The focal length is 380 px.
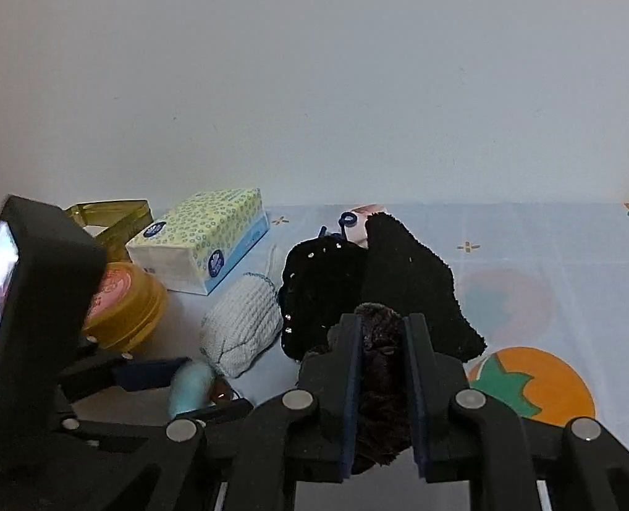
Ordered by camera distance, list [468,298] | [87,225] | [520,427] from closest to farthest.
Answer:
[520,427]
[468,298]
[87,225]

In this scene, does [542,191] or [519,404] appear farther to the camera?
[542,191]

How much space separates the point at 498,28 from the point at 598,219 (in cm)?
22.7

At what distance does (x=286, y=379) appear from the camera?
9.04 inches

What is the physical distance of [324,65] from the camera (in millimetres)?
377

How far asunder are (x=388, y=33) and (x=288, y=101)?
0.138 metres

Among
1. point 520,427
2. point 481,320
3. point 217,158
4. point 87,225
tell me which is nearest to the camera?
point 520,427

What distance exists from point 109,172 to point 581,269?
666 millimetres

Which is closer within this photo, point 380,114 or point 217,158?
point 380,114

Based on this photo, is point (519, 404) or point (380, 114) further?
point (380, 114)

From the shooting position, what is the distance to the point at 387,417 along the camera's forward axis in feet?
0.329

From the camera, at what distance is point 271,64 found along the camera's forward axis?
0.395 m

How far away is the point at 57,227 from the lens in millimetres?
93

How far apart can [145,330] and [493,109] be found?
376mm

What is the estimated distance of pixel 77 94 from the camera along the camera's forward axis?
50.8 centimetres

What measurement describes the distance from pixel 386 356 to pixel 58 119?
2.358 feet

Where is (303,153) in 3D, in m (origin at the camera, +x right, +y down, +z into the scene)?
(-0.015, -0.120, 0.442)

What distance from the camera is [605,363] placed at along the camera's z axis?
0.175 meters

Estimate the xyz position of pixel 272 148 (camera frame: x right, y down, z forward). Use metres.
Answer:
(-0.054, -0.129, 0.452)

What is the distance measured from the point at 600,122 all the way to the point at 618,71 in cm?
6.2

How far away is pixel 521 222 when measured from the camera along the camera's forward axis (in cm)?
34.6

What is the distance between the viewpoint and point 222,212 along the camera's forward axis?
1.163 ft

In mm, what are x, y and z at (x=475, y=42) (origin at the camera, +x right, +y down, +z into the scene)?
(155, -212, 312)
